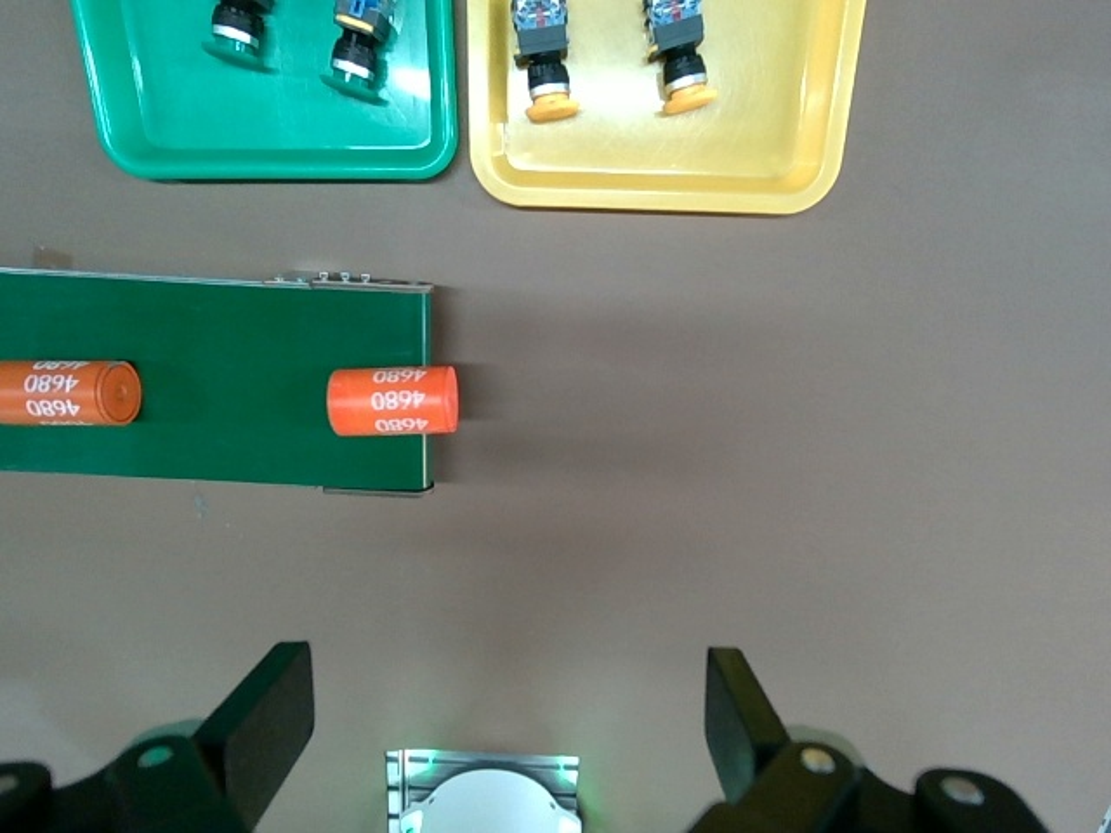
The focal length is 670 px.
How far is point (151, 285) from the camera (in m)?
0.459
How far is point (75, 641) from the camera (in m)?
0.636
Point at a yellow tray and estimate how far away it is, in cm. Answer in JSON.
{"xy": [761, 151], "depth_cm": 49.9}
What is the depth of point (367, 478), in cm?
50.8
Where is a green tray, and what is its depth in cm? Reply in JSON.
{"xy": [179, 113], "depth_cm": 48.7}
